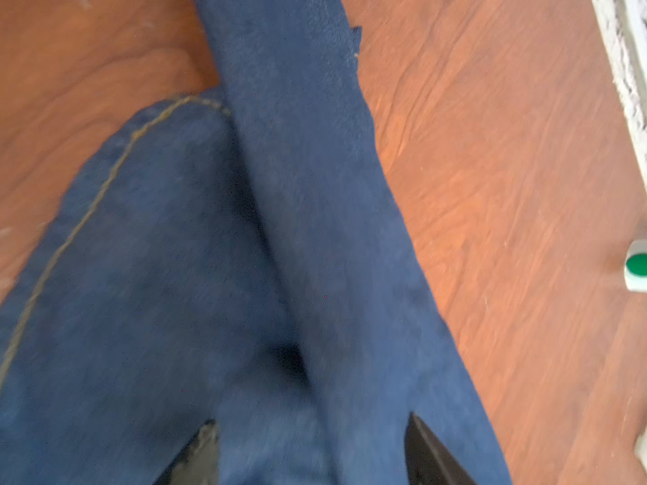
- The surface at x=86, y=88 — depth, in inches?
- It's roughly 4.2 in from the lens.
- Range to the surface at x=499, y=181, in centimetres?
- I'd estimate 22.5 cm.
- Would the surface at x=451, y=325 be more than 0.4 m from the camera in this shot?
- no
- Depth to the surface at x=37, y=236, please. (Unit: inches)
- Its depth is about 3.9 in.
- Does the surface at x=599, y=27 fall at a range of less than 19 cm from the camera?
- no
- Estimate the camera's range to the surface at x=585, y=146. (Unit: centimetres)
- It's 28.6 cm away.
